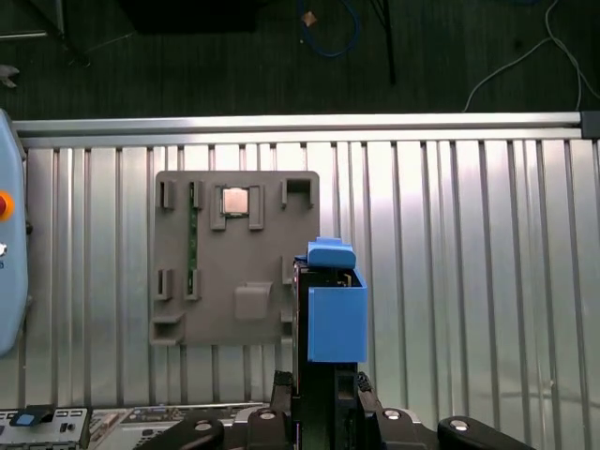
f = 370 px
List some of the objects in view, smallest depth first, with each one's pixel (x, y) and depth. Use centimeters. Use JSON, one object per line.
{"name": "green RAM stick", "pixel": [192, 211], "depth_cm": 44.7}
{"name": "silver CPU chip", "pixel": [234, 200], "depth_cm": 45.8}
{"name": "gray plastic tray", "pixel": [227, 244], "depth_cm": 46.3}
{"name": "blue cable", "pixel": [307, 37], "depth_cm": 132.3}
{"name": "white cable", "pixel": [581, 78], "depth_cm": 137.7}

